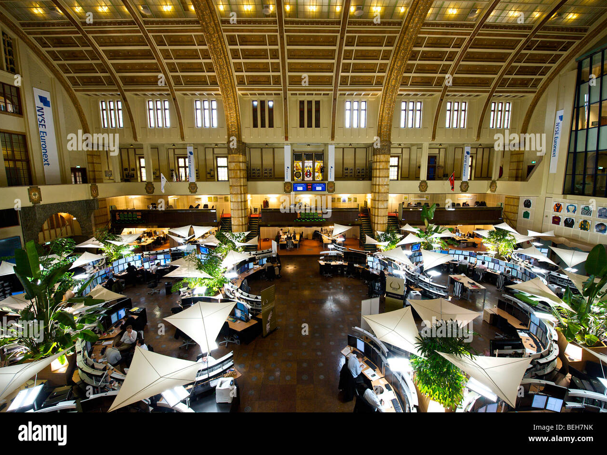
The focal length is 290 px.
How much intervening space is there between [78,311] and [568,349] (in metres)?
18.4

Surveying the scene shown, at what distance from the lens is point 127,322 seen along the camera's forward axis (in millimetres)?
12219

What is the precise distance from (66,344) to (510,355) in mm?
14479

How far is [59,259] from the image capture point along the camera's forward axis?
52.3ft

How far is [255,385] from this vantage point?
32.4 ft

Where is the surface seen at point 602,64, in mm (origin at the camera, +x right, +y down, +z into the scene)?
(21212, -11528, 20166)

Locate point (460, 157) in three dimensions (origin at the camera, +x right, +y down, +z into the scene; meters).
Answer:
(17.45, -7.80, 31.76)

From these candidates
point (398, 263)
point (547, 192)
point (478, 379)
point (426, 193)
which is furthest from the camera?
point (426, 193)

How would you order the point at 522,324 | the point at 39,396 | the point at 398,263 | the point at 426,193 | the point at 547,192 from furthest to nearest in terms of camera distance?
the point at 426,193, the point at 547,192, the point at 398,263, the point at 522,324, the point at 39,396

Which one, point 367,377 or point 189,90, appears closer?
point 367,377

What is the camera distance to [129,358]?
11.0 meters

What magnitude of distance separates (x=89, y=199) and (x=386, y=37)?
2774 cm

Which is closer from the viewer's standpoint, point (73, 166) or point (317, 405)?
point (317, 405)

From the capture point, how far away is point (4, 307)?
1058 cm

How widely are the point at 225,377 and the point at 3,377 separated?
5350 mm

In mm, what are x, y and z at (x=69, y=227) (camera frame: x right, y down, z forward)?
(-22805, -20, 28163)

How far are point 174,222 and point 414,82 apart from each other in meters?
26.5

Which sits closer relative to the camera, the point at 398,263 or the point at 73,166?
the point at 398,263

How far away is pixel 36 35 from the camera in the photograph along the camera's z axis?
21309 mm

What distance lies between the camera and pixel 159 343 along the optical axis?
1237 centimetres

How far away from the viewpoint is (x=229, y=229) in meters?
29.3

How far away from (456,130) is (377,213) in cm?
1176

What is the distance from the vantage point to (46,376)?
978cm
